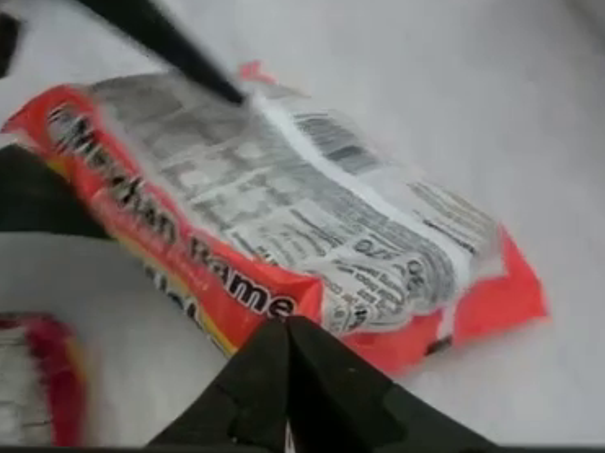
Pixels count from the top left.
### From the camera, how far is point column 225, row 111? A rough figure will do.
about 16 centimetres

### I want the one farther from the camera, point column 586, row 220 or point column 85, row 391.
point column 586, row 220

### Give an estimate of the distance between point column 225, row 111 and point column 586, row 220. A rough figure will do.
about 14 centimetres

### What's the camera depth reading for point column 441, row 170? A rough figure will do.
about 22 centimetres

